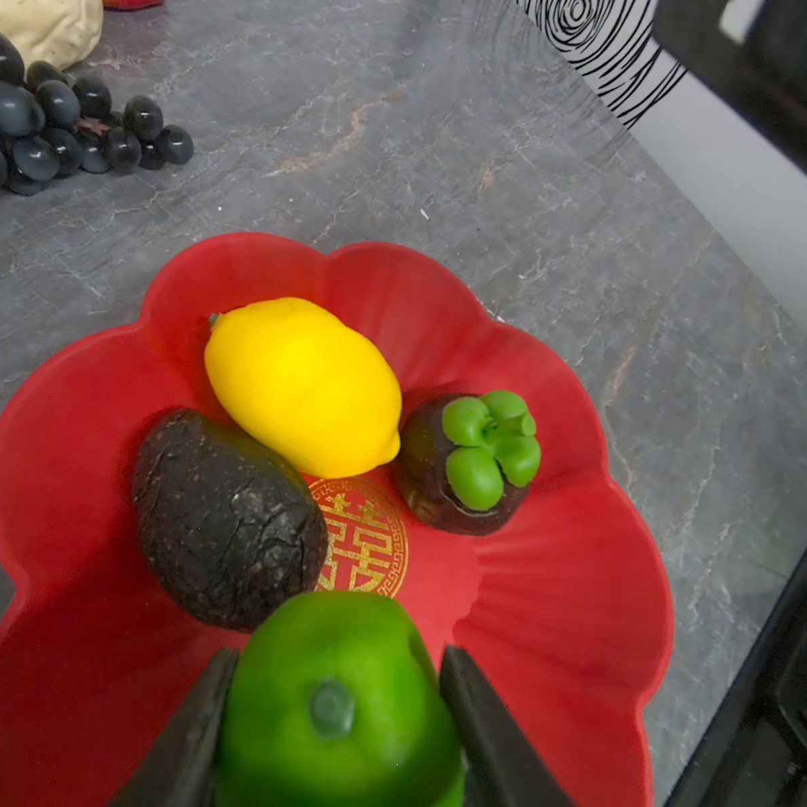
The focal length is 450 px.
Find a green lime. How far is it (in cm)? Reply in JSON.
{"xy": [337, 705], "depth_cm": 7.2}
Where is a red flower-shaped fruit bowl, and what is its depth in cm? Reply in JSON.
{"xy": [573, 615], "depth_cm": 19.8}
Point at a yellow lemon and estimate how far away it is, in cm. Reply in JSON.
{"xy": [303, 388], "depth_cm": 16.3}
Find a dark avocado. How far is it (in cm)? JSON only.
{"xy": [226, 522], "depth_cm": 14.1}
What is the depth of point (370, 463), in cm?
18.5
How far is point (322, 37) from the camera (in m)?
0.373
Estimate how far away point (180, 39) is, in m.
0.316
